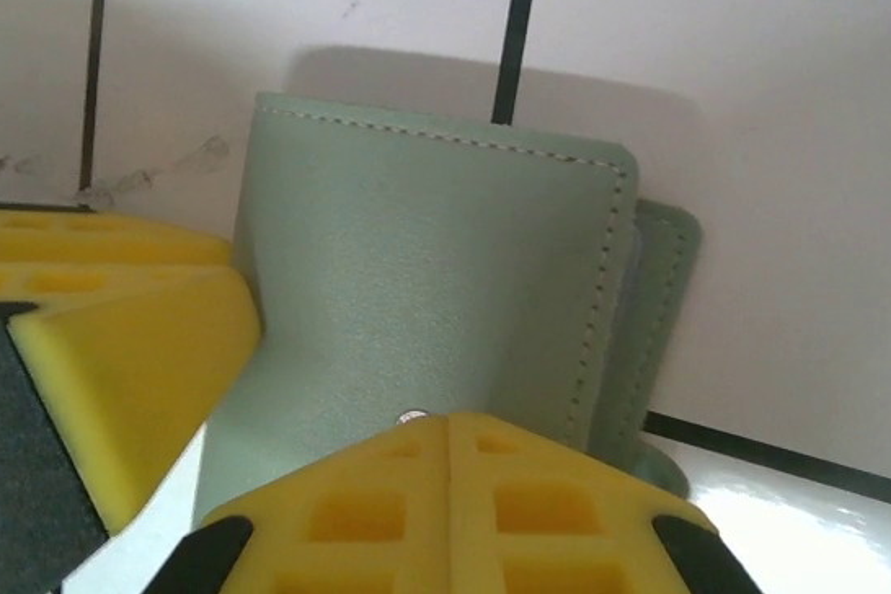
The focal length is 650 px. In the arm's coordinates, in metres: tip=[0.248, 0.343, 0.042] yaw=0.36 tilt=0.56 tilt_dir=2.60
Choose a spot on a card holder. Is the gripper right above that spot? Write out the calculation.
Card holder: pixel (420, 286)
Spot straight below the gripper: (506, 387)
Offset right in the picture ≈ -0.008 m
Offset up in the picture ≈ 0.022 m
Picture right, in the arm's axes = (cos(yaw), sin(yaw)) = (cos(0.36), sin(0.36)) = (0.936, 0.352)
Picture up, in the arm's axes = (-sin(yaw), cos(yaw)) = (-0.352, 0.936)
Move = offset right × picture right + offset up × picture up = -0.008 × (0.936, 0.352) + 0.022 × (-0.352, 0.936) = (-0.015, 0.018) m
Target = tip + move = (0.248, 0.343) + (-0.015, 0.018) = (0.233, 0.361) m
Distance to move = √((-0.015)² + 0.018²) = 0.023 m
Lined up (within 0.02 m)? 0.023 ≥ 0.02, so no
